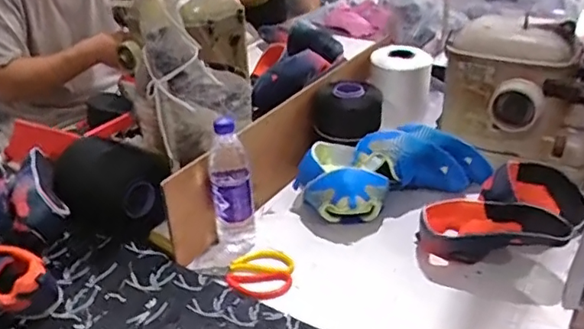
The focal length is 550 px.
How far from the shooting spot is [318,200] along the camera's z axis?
0.946 meters

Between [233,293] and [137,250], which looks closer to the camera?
[233,293]

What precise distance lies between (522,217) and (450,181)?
185 mm

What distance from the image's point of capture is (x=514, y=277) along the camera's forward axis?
2.763ft

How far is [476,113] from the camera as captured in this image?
3.486 ft

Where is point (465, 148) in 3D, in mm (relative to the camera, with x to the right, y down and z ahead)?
(318, -29, 1016)

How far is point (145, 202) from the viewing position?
2.955 ft

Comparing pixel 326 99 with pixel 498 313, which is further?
pixel 326 99

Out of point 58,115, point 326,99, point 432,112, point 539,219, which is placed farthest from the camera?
point 58,115

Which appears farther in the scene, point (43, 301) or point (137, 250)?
point (137, 250)

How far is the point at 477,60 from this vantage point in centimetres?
100.6

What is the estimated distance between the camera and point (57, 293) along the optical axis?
759 millimetres

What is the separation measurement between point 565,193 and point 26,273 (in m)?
0.923

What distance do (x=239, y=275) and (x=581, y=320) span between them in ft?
1.628

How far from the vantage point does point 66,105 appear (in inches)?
60.72

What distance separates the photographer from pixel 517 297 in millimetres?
803

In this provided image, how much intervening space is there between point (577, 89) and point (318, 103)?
481 mm

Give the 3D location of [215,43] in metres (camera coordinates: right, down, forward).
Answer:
(-0.167, -0.264, 1.212)

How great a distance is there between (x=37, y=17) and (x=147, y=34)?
2.523ft

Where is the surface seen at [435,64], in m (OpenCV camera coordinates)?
(0.340, -0.237, 1.310)

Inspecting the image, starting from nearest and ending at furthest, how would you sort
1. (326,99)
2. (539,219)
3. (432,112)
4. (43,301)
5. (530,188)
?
(43,301) < (539,219) < (530,188) < (326,99) < (432,112)

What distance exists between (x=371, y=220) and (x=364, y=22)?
128.9cm

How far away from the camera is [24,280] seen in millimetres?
722
